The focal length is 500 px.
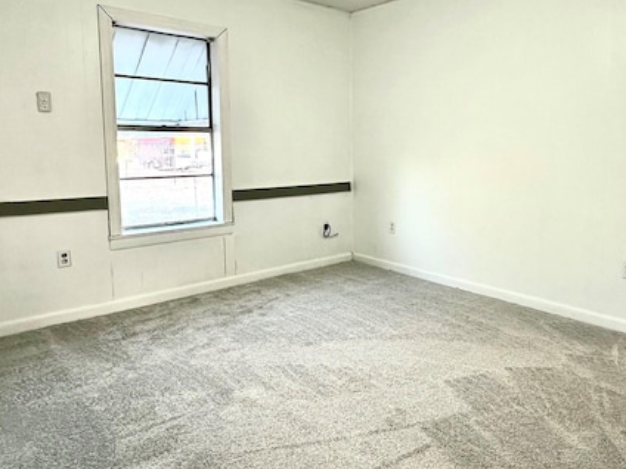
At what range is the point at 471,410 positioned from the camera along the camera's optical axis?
229 cm

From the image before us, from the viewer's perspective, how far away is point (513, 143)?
3.56 metres

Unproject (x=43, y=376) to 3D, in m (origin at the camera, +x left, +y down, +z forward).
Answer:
(1.40, 0.73, 2.82)

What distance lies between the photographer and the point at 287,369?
280 centimetres

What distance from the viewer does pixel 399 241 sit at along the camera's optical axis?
15.2 ft

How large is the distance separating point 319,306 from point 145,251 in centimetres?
137

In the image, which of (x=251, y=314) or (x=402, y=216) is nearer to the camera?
(x=251, y=314)

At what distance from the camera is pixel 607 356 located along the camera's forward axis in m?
2.77

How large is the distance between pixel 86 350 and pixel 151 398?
822 millimetres

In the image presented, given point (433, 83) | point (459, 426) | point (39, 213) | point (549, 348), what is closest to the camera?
point (459, 426)

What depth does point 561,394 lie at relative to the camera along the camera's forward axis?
2.38 metres

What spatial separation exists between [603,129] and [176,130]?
315 cm

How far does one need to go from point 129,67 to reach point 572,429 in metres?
3.63

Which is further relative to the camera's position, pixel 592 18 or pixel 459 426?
pixel 592 18

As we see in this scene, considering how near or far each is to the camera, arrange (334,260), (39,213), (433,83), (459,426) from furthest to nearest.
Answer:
(334,260), (433,83), (39,213), (459,426)

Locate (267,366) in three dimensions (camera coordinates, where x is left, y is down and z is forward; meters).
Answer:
(0.24, 0.72, 2.84)

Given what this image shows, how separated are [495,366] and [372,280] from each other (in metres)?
1.77

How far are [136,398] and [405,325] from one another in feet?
5.47

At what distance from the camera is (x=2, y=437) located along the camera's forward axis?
228 centimetres

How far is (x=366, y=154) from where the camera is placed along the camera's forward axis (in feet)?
15.9

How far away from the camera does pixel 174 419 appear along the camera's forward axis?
2.36m

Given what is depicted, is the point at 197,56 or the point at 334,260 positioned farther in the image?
the point at 334,260

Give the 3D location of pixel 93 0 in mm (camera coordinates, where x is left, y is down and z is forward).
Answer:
(1492, -1606, 3405)
